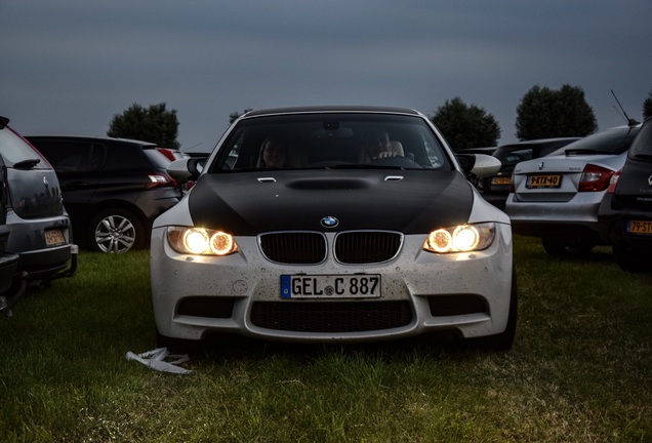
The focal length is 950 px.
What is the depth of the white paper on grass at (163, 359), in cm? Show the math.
Endpoints: (125, 357), (192, 371)
True size ≈ 38.5 cm
Size in the image = √((192 − 125)² + (371 − 357)²) = 68 px
Distance from the camera = focal length × true size ÷ size in the image = 950 × 38.5 ÷ 68 = 537.9 cm
